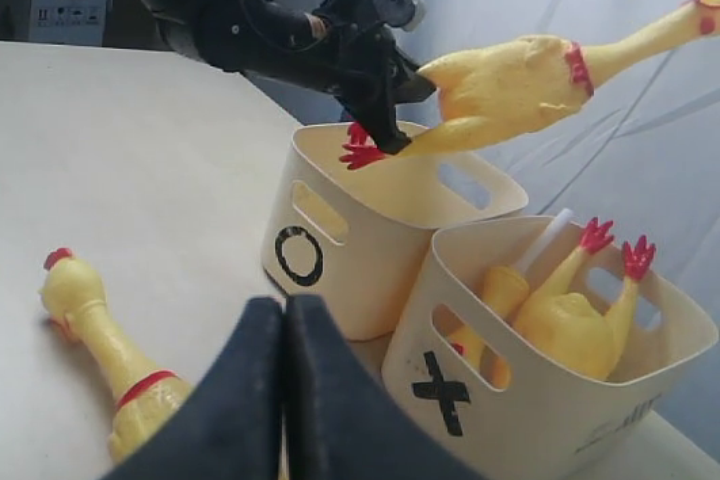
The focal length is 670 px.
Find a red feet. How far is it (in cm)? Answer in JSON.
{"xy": [636, 258], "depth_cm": 63.0}
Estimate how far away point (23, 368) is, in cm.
48.8
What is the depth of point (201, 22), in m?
0.419
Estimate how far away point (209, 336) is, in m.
0.573
